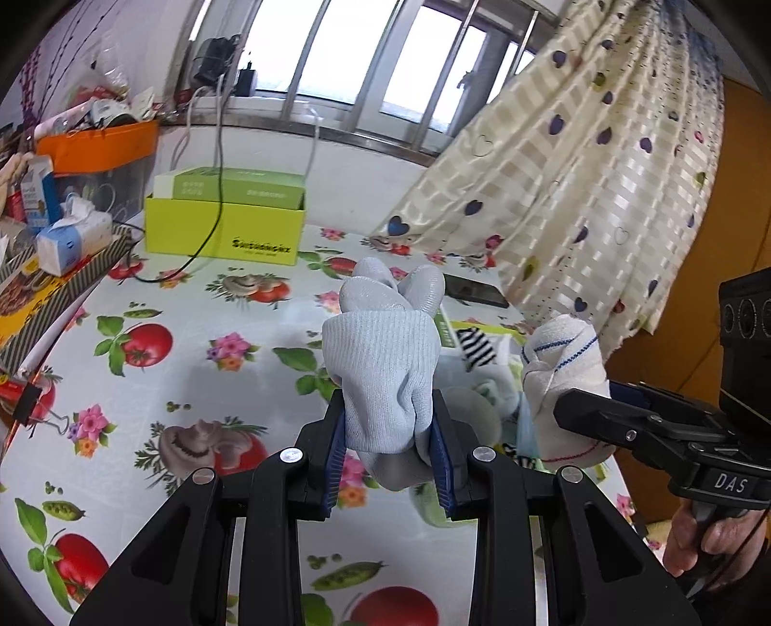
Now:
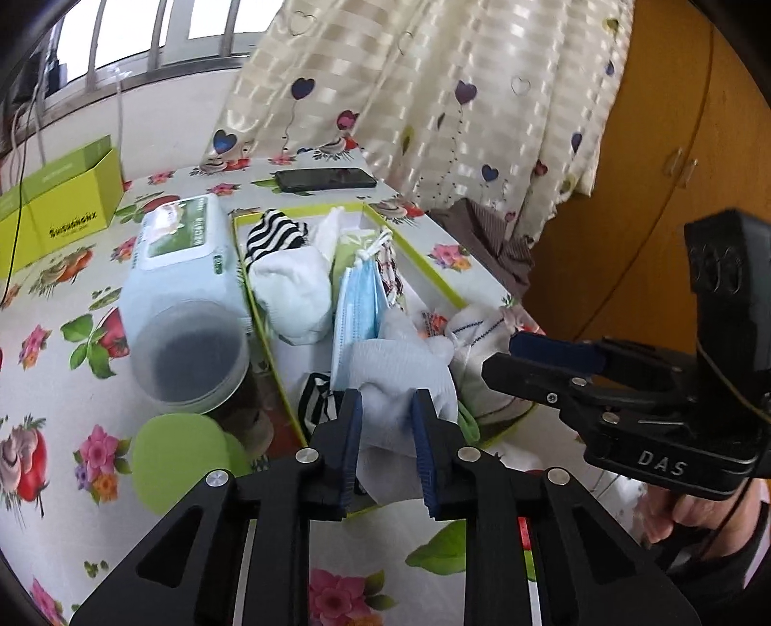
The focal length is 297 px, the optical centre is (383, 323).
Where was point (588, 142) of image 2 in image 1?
[660, 287]
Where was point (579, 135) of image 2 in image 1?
[655, 282]
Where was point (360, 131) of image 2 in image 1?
[499, 253]
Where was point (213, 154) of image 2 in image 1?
[384, 233]
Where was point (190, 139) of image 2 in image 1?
[367, 211]
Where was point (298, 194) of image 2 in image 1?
[459, 302]
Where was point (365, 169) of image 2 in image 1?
[499, 289]
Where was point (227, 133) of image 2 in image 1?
[402, 221]
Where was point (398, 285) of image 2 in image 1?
hidden
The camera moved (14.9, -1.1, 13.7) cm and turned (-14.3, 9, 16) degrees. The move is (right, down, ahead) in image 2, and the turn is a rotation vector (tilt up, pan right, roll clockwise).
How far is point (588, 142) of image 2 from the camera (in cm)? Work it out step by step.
In image 1: (660, 287)
Lens distortion: too large to triangulate
Estimated depth ≈ 56.9 cm
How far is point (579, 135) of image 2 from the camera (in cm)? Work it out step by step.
In image 1: (655, 282)
Lens distortion: too large to triangulate
Estimated depth ≈ 54.9 cm
